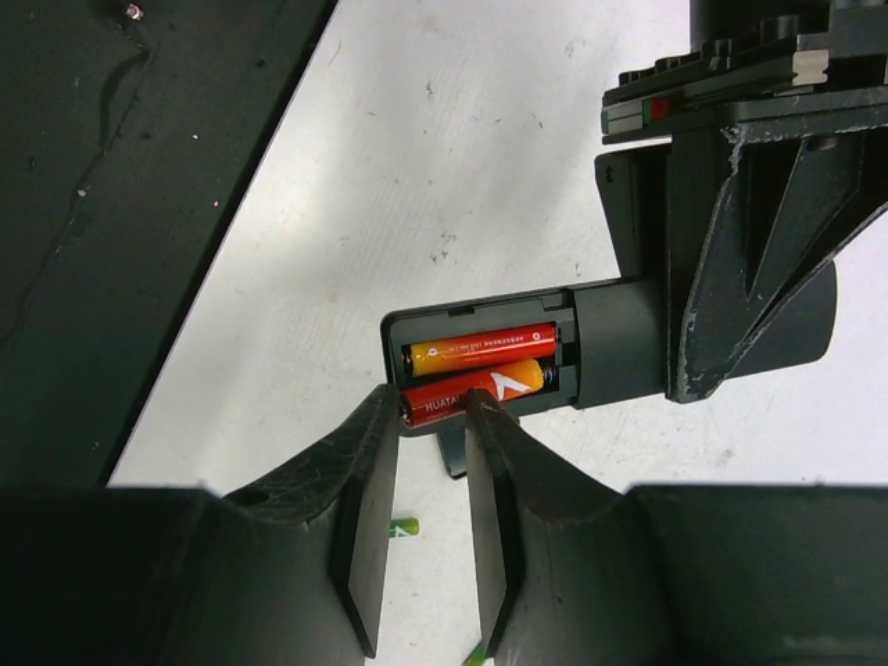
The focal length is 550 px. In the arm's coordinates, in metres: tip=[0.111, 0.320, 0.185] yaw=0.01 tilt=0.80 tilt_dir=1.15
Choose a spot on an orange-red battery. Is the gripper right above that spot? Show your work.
Orange-red battery: at (491, 347)
Going straight down, the gripper lands at: (430, 399)
Offset right in the image ~ 0.018 m
Offset up in the image ~ 0.014 m
Image right, in the arm's axes = (cos(yaw), sin(yaw)) = (cos(0.01), sin(0.01)) = (1.000, 0.010)
Image up, in the arm's axes = (-sin(yaw), cos(yaw)) = (-0.010, 1.000)
Move = offset right * image right + offset up * image up = 0.018 * (1.000, 0.010) + 0.014 * (-0.010, 1.000) = (0.018, 0.014) m
Goal = tip + move = (0.111, 0.320) + (0.018, 0.014) = (0.129, 0.334) m
Length of the move = sqrt(0.018**2 + 0.014**2) = 0.023 m
Lined up (within 0.02 m)? 0.023 >= 0.02, so no
